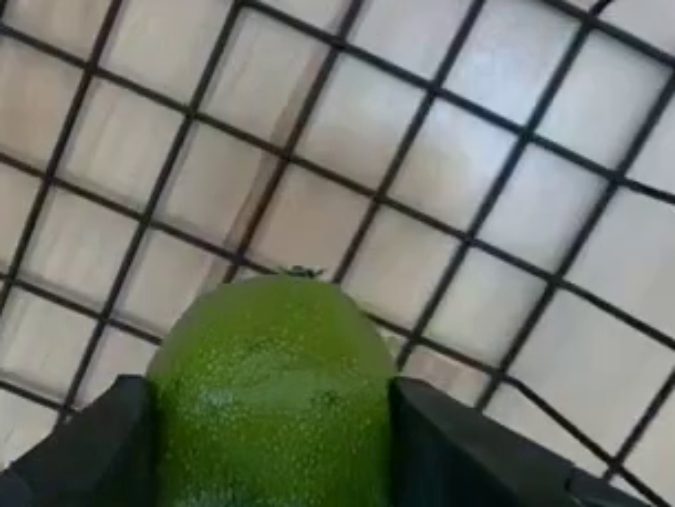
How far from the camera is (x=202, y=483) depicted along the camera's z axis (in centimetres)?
9.5

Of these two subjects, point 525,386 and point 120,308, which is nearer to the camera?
point 120,308

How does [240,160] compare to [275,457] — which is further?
[240,160]

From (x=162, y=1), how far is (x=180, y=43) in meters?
0.01

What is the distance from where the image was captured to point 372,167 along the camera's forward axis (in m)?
0.18

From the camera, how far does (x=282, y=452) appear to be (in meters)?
0.10

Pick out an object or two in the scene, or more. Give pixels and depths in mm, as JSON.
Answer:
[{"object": "green lime", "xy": [271, 439], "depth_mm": 95}]

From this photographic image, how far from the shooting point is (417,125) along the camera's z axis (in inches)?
7.02

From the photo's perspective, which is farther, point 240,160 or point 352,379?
point 240,160

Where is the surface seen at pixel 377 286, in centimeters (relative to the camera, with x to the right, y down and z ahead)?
(0.9, 0.9, 18.8)

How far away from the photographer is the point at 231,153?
174mm

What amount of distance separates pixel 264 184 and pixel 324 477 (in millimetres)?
95

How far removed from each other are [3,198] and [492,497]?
0.14 m

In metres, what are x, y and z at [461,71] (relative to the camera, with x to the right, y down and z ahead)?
(0.028, -0.042, 0.178)

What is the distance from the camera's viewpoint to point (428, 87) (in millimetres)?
176

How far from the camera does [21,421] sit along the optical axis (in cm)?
18.2

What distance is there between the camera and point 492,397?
0.659ft

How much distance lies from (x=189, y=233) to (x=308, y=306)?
0.08 m
